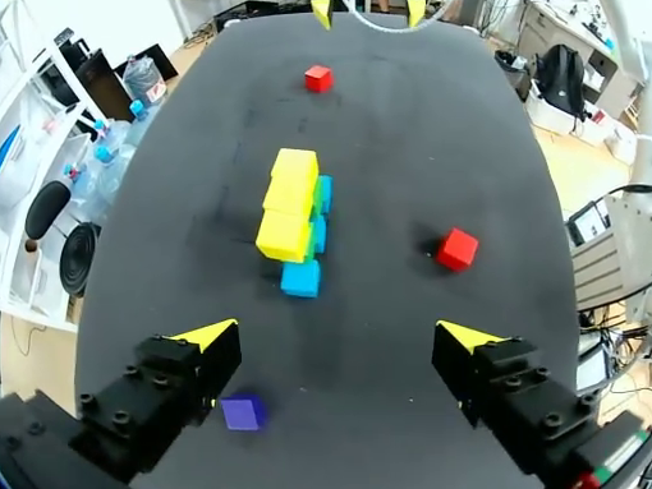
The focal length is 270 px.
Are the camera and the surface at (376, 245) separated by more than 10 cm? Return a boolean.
true
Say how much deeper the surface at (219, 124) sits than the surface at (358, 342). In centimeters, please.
11.7 cm
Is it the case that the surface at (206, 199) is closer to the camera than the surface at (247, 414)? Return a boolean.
false
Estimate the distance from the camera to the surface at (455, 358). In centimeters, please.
8.1 cm
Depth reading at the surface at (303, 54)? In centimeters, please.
42.3 cm
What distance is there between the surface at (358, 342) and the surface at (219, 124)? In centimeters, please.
36.3 cm
